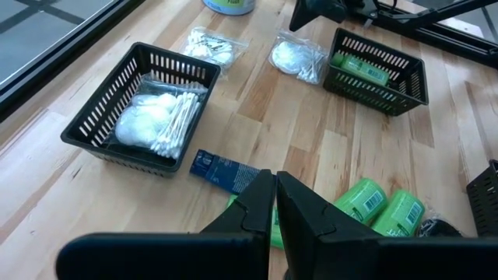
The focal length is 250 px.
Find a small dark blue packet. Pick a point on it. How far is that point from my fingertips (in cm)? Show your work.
Where the fingertips would meet: pixel (274, 186), depth ≈ 11.0 cm
Small dark blue packet: pixel (230, 174), depth ≈ 27.9 cm
Forward = object depth - fingertip depth = 27.9 - 11.0 = 16.9 cm
Right of the fingertips ≈ -3.2 cm
Down from the fingertips ≈ 1.7 cm
Distance = √(forward² + right² + down²) = √(16.9² + (-3.2)² + 1.7²) = 17.3 cm
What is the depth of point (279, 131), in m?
0.35
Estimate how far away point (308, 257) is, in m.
0.07
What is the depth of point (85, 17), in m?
1.70
